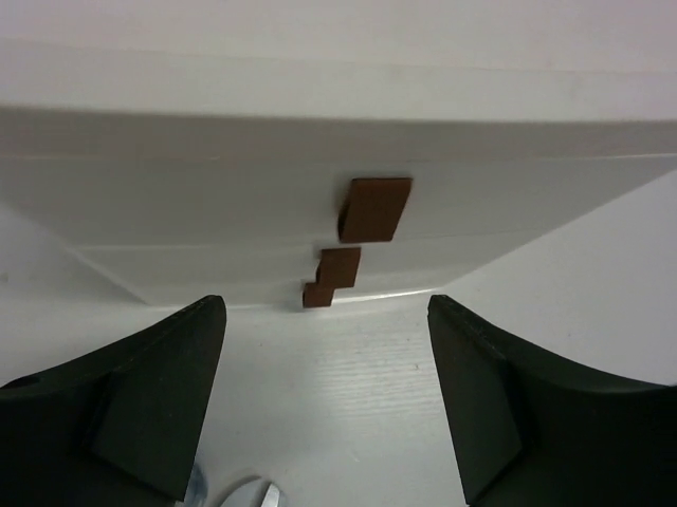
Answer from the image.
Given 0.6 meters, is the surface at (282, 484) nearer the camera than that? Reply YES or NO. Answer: YES
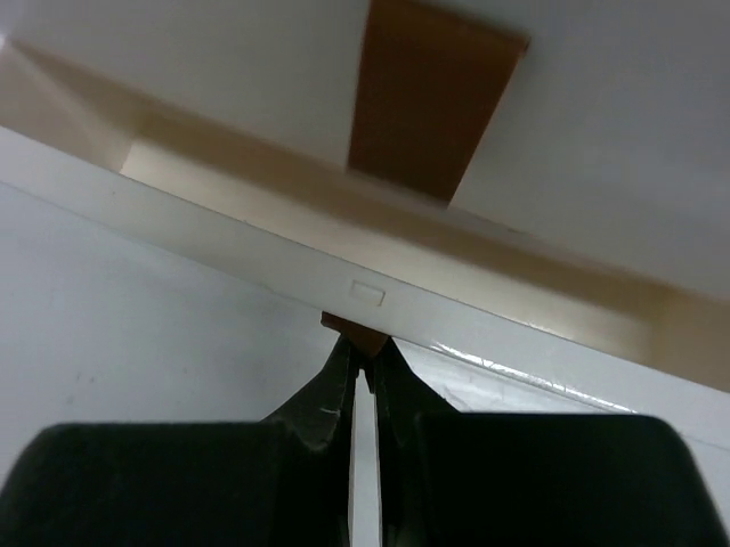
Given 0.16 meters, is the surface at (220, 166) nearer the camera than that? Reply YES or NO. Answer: NO
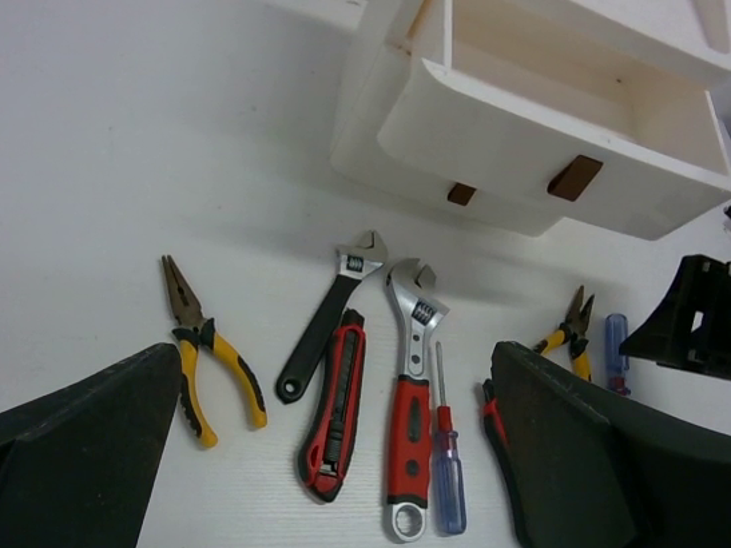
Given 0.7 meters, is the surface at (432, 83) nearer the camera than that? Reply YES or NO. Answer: YES
